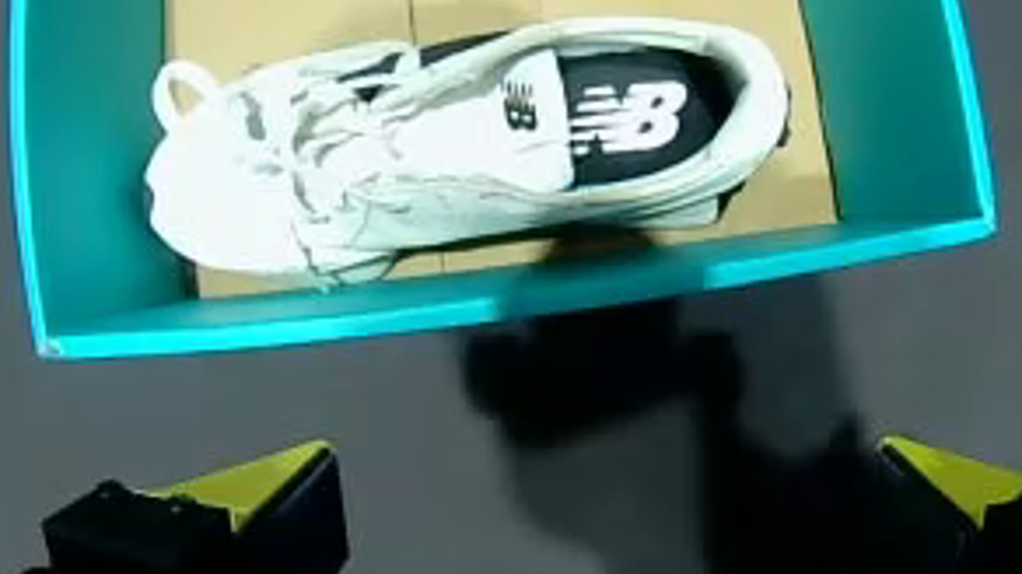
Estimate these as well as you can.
The photo places the shoe @ (337, 162) at a depth of 0.277 metres.
The 3D distance between the shoe @ (337, 162) and the white tongue @ (502, 134) comes to 0.068 metres.
From where the picture was taken, the white tongue @ (502, 134) is about 0.271 metres away.
The width across the shoe @ (337, 162) works out to 0.072 metres.
